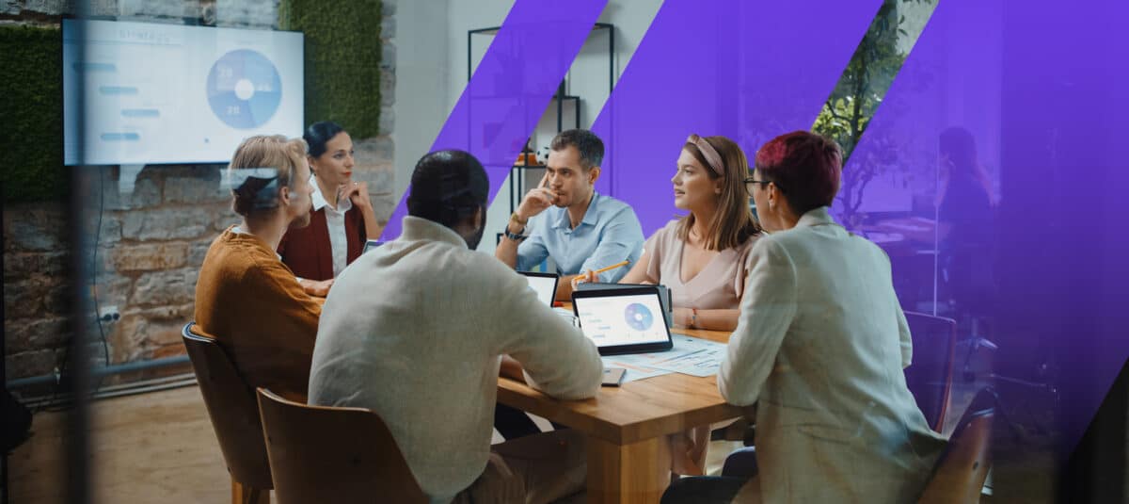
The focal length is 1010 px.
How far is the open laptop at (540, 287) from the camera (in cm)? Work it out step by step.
Opposite edges: (521, 275), (557, 275)
Real span ≈ 7.9 cm
Span in the image = 557 - 521 = 36 px
Distance = focal length · real span / span in the image = 1010 · 7.9 / 36 = 221.6 cm
